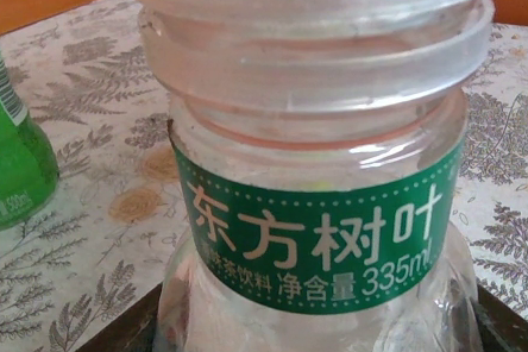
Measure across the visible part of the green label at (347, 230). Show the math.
Physical span ≈ 4.0 cm
Edge pixels: (193, 233), (446, 229)
Apparent span = √((446 − 193)² + (233 − 229)²) = 253 px
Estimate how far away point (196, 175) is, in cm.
6.4
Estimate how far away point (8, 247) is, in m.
0.227
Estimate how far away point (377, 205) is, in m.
0.060
